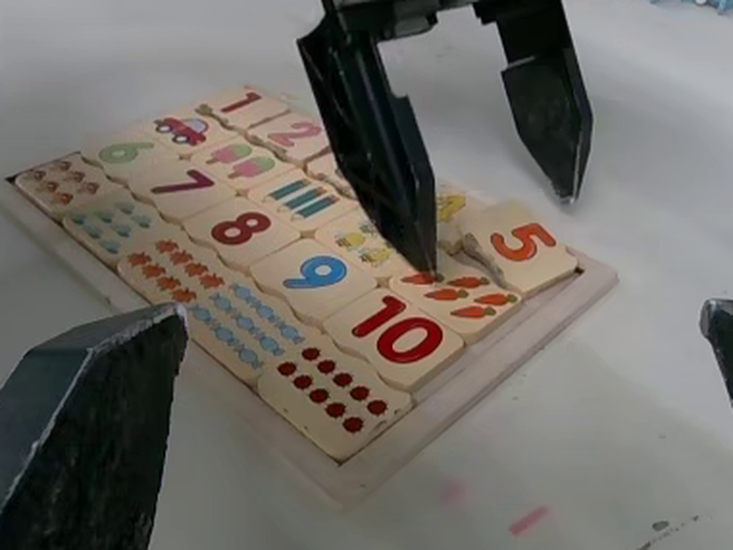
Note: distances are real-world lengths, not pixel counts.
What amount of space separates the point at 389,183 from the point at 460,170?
0.081 metres

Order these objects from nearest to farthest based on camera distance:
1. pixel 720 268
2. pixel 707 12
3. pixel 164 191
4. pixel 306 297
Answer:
1. pixel 306 297
2. pixel 720 268
3. pixel 164 191
4. pixel 707 12

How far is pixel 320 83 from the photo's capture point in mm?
235

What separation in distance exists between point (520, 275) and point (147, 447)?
0.563ft

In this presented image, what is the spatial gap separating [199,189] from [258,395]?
0.105 metres

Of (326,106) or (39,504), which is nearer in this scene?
(39,504)

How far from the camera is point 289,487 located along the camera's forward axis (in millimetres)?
183

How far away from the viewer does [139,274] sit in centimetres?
24.2

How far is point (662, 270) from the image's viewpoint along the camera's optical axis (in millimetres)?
253

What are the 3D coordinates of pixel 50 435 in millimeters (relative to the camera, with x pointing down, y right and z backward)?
(14, -28, -65)

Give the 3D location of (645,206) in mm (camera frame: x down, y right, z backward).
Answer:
(-26, 106, -283)

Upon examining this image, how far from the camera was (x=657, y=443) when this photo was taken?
0.196 m

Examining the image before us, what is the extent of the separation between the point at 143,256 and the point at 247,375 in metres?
0.066

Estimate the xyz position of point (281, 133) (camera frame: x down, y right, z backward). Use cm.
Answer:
(-5.9, -3.5, -31.2)

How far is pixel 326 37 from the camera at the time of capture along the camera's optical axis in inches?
8.73

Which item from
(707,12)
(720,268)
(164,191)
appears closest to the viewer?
(720,268)

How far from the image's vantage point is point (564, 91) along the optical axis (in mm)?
255

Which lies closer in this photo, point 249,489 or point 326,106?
point 249,489

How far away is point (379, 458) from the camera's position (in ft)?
0.622

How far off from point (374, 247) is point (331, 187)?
4.1cm

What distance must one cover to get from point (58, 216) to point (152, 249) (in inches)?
1.70

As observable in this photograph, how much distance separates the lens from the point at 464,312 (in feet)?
0.750

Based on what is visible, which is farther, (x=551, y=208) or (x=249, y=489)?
(x=551, y=208)
